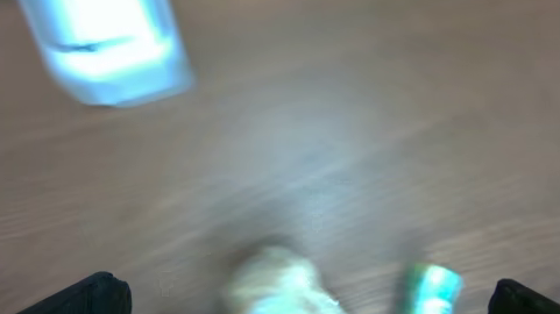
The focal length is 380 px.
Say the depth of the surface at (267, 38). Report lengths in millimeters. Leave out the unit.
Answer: 383
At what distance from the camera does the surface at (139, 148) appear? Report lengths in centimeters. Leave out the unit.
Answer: 36
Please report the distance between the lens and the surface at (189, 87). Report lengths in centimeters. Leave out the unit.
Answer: 37
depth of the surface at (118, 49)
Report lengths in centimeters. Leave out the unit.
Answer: 32
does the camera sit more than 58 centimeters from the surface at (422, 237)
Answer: No.
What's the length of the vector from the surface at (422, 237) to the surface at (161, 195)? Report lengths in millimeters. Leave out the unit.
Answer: 244
